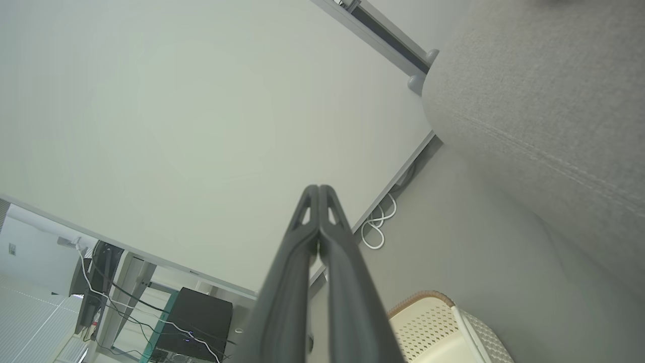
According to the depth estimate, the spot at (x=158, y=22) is 577 millimetres from the camera.
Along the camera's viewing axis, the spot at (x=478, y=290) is 505 millimetres out.
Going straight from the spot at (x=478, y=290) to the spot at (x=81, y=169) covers 1102 millimetres.
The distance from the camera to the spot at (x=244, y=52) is 624 millimetres.
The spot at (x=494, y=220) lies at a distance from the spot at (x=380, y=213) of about 416 millimetres.
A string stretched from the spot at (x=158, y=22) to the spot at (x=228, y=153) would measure 358 millimetres.
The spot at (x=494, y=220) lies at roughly 543 millimetres from the camera.
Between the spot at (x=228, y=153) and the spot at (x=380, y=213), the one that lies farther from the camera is the spot at (x=380, y=213).
